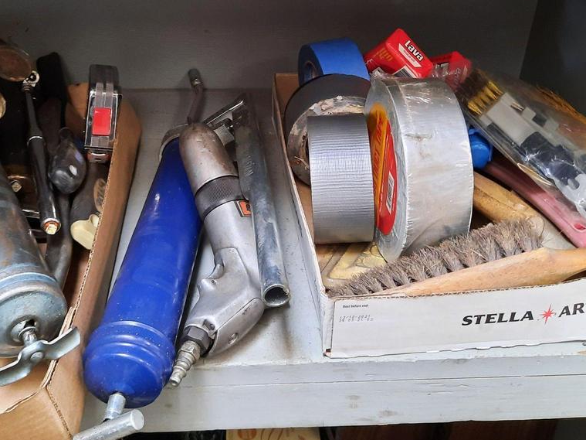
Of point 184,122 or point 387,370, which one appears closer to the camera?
point 387,370

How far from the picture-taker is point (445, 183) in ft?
1.68

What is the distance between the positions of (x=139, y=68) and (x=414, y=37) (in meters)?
0.40

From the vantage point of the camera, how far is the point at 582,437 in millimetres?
765

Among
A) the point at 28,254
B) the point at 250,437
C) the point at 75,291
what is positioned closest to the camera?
the point at 28,254

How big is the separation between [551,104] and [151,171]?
46cm

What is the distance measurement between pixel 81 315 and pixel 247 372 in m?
0.13

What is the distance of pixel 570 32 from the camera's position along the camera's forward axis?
78 cm

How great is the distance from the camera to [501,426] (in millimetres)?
800

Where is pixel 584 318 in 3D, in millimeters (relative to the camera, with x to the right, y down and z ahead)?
(226, 77, 492)

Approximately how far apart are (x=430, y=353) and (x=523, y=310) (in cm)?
8

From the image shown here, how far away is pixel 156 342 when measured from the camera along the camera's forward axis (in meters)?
0.43

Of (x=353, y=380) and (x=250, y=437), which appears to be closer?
(x=353, y=380)

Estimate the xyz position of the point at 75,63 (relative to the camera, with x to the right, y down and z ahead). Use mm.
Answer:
(-314, -225, 862)

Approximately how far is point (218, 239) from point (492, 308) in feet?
0.79

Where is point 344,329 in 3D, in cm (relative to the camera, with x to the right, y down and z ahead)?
(4, 8, 46)

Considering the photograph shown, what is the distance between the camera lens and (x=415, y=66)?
70 centimetres

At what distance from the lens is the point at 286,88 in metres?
0.78

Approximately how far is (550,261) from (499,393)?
0.12 metres

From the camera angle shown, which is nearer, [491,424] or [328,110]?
[328,110]

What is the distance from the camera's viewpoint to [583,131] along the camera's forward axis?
2.10 feet

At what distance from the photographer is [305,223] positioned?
529 mm

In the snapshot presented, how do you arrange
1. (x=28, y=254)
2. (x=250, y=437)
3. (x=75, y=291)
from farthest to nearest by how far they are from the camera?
(x=250, y=437) → (x=75, y=291) → (x=28, y=254)
